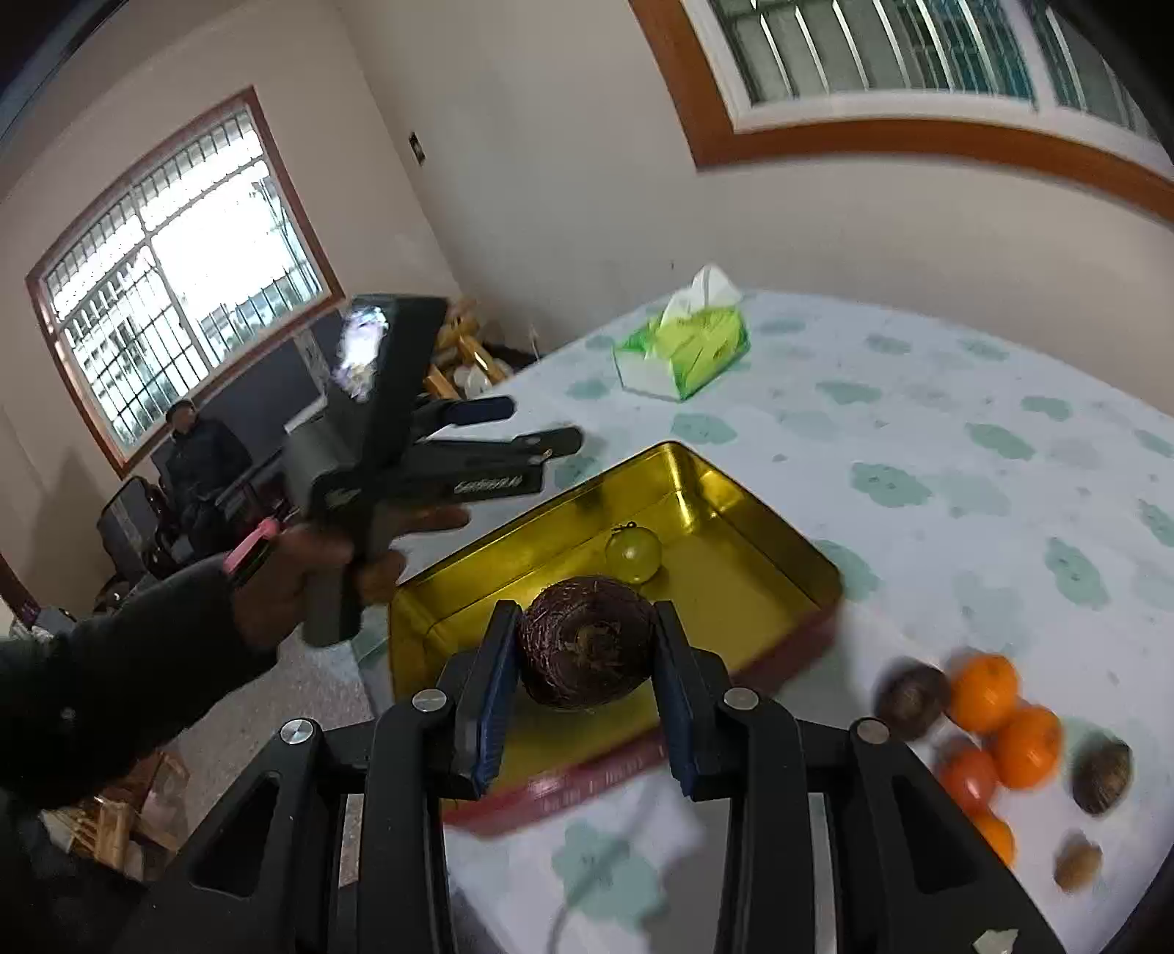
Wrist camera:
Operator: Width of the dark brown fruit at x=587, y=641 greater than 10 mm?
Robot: Yes
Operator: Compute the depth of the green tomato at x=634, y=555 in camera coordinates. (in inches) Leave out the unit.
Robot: 10.7
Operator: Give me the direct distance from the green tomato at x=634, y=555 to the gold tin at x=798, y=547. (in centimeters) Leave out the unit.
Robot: 9.8
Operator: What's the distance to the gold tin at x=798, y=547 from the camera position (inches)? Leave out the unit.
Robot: 8.7
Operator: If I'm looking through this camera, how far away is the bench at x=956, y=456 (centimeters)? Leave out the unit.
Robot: 26.3
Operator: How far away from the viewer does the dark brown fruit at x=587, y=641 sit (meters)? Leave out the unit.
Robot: 0.101
